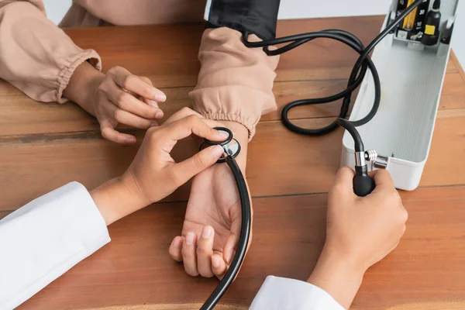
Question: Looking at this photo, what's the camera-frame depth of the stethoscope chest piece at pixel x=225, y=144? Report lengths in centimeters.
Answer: About 100.2 cm from the camera.

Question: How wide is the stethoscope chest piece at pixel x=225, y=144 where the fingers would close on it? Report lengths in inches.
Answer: Around 1.8 in, I'd say.

